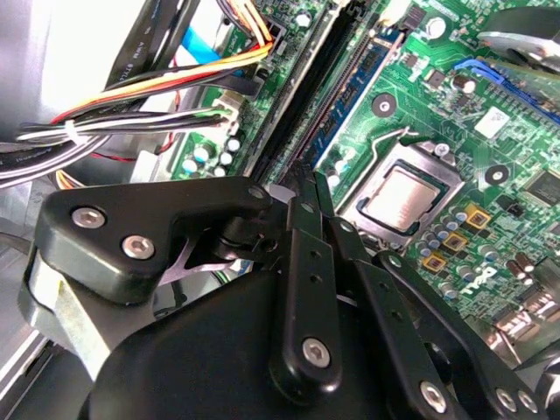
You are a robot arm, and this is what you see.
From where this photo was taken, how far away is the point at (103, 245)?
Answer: about 7.1 centimetres
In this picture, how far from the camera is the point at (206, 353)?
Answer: about 6.3 centimetres
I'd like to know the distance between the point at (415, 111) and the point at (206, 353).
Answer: about 15.5 centimetres
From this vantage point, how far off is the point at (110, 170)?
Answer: about 21.3 centimetres
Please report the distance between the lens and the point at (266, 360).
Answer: about 6.7 centimetres
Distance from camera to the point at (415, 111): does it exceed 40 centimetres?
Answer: nope
